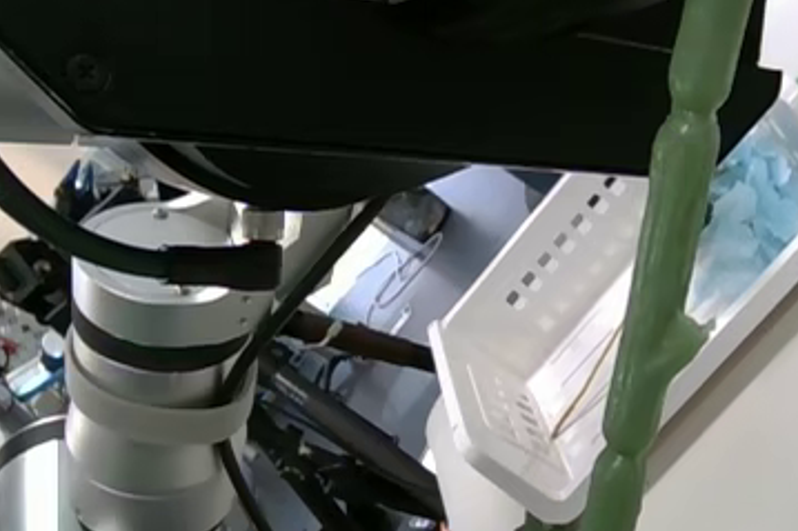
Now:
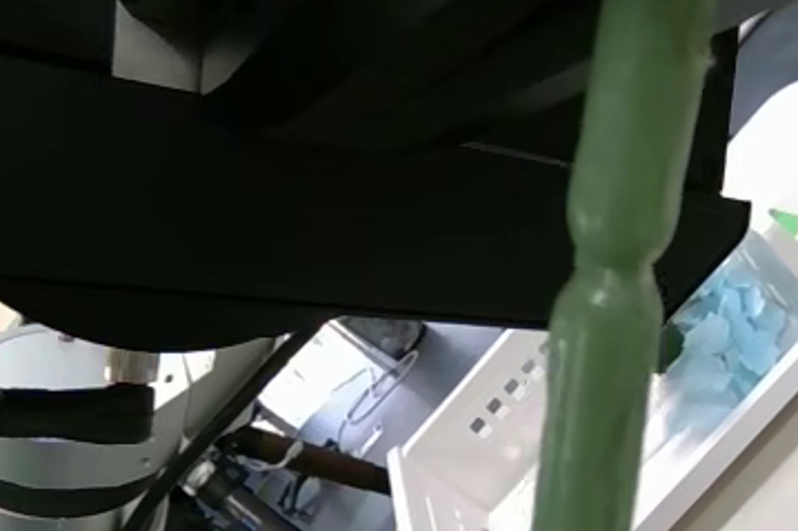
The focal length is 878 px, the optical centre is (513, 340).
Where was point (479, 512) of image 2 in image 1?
[516, 380]
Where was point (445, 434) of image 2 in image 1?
[483, 307]
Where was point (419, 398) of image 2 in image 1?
[445, 279]
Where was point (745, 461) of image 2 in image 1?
[771, 323]
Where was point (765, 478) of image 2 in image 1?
[790, 338]
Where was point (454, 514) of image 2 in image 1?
[494, 381]
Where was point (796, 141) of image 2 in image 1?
out of view
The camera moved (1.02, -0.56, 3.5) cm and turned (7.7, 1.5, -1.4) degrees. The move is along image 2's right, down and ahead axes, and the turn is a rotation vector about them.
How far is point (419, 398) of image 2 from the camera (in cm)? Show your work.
In image 1: (445, 279)
Lens distortion: small
With the camera's turn undone = (445, 279) rotated by (-7.7, -1.5, 1.4) degrees = (422, 395)
Shift in x = 422 − 419 = 3 px, too small to triangulate
Depth by eye ≈ 370.5 cm
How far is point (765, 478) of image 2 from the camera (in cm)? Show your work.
In image 1: (790, 338)
Lens distortion: small
With the camera's turn undone = (790, 338) rotated by (-7.7, -1.5, 1.4) degrees = (766, 463)
Shift in y = 463 − 478 = -15 px
Pixels from centre = 463 − 340 = 123 px
Depth = (focal length × move down − pixels from centre × move ahead) ÷ shift = (878 × (-0.56) − 123 × 3.5) ÷ (-15) = (-491.68 − 430.5) ÷ (-15) = -922.18 ÷ (-15) = 61.5 cm
